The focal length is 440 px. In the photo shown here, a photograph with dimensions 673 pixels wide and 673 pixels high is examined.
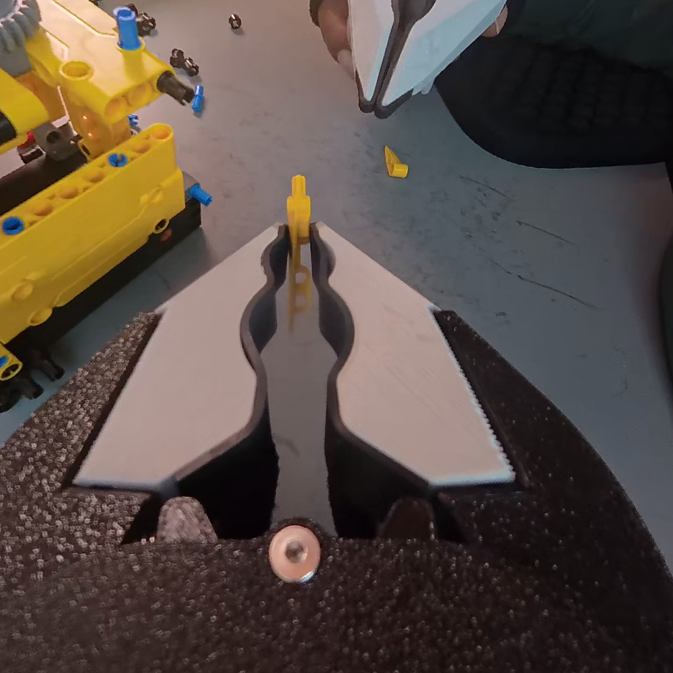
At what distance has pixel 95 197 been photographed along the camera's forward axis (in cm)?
11.3

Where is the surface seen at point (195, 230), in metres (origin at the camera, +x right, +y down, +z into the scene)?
(-0.066, -0.050, 0.194)

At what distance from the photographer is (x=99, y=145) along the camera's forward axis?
147 mm

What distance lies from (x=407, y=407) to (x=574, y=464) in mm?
25

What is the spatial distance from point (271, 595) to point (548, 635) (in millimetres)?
29

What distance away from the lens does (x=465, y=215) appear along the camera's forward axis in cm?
23.8

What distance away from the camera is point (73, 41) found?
9.6 cm

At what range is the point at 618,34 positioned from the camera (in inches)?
11.05

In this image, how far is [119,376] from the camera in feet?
0.26

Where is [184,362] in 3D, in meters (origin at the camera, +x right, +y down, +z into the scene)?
(-0.029, 0.004, 0.083)

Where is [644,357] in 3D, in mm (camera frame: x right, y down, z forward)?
(148, 7, 229)

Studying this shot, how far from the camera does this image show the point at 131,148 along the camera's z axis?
0.12 metres

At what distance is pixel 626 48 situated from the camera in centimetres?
29.0

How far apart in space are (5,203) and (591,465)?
0.19 metres

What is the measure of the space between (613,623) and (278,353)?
0.14 meters

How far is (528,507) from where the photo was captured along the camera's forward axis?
67 mm
